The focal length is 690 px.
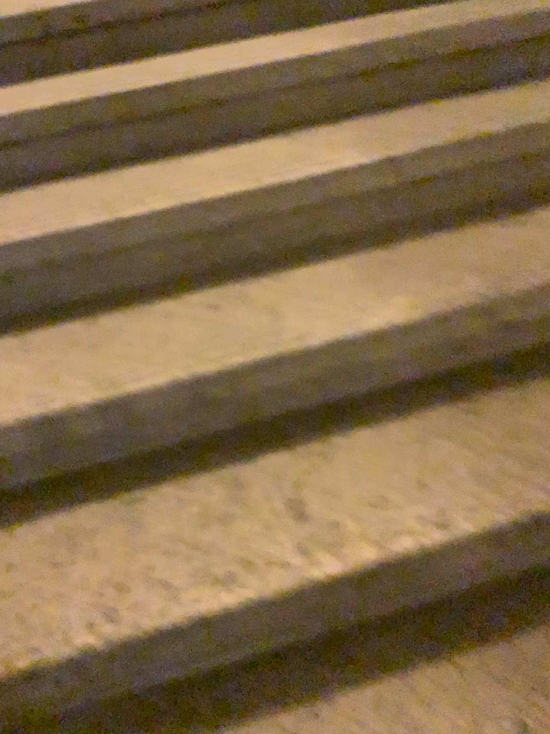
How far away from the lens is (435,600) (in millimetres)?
997

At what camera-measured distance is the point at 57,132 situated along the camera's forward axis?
4.87ft

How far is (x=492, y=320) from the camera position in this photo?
1230 millimetres

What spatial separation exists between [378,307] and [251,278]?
0.28m

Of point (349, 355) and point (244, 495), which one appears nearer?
point (244, 495)

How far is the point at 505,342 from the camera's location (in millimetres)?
1252

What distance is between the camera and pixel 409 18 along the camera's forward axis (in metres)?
1.66

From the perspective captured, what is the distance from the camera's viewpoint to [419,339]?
3.93ft

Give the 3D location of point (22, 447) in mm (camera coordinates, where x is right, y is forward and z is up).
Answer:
(-406, 1104, -129)

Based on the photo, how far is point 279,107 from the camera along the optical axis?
158cm

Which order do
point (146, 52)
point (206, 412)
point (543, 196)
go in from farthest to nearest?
point (146, 52)
point (543, 196)
point (206, 412)

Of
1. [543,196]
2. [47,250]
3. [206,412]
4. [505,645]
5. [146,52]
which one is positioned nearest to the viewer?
[505,645]

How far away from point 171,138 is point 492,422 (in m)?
0.95

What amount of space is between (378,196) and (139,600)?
918mm

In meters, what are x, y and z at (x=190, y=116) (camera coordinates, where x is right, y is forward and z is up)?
(-0.19, 1.55, 0.56)

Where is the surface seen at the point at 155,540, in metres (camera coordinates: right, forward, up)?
(-0.17, 1.00, -0.25)

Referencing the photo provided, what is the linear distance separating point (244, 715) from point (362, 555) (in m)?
0.26

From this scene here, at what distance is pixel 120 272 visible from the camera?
4.41ft

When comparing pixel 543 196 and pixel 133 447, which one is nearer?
pixel 133 447

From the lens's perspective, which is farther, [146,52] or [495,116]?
[146,52]

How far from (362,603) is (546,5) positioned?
144 cm

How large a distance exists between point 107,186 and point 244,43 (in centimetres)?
56

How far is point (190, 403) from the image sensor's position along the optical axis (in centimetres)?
109
